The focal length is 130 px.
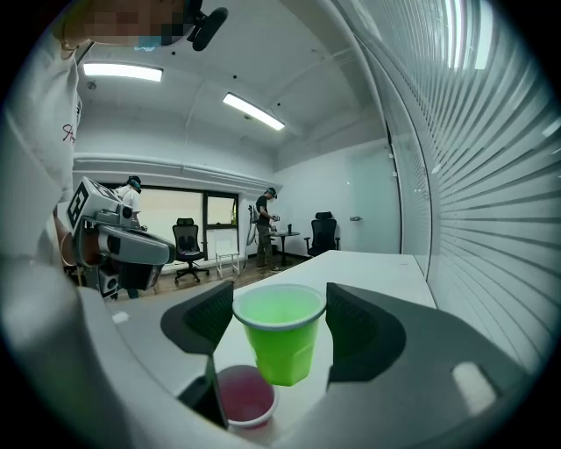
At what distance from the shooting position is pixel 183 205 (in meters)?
2.808

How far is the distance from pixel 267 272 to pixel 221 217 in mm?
2013

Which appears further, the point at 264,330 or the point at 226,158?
the point at 226,158

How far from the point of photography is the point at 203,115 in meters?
2.328

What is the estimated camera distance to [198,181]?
2700mm

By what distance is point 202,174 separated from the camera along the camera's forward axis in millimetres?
2551

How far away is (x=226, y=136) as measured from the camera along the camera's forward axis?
3.081 meters

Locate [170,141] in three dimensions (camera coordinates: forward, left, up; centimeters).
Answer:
(217.6, 242.8, 172.5)

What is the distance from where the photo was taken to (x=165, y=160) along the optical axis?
1.878 meters

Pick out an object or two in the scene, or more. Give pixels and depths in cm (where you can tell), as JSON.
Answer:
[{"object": "pink cup", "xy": [245, 395]}, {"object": "green cup", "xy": [279, 338], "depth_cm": 6.6}, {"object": "person", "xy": [262, 229], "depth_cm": 282.8}]

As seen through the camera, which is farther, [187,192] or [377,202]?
[187,192]

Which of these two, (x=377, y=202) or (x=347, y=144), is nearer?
(x=377, y=202)

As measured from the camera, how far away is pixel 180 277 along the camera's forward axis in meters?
2.146

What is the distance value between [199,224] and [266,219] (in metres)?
1.756

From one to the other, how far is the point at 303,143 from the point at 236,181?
215.7cm

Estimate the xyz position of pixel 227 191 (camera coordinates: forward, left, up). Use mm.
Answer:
(3492, 1466, 777)

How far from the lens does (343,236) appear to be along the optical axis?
2.668 m

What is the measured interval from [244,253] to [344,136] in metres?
3.941
